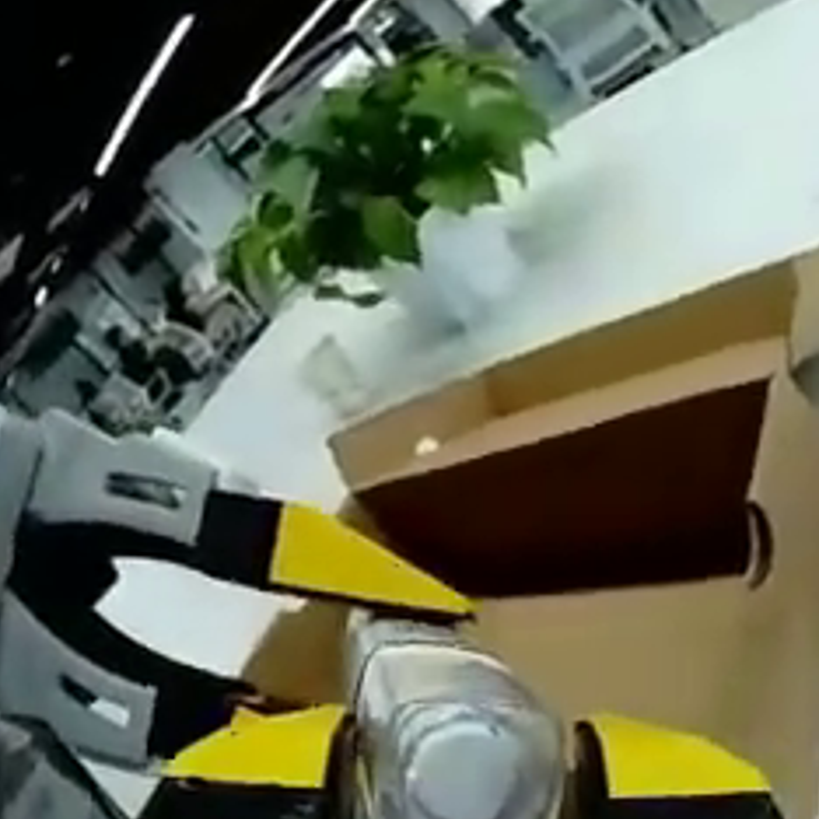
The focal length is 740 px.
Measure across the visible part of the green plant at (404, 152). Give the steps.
Actual size ~ 37.3 cm
Endpoints: (249, 283), (510, 65)
Apparent size = sqrt((510 - 249)**2 + (283 - 65)**2) = 340 px
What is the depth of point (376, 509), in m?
0.451
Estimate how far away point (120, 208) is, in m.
5.786
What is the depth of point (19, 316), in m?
5.682
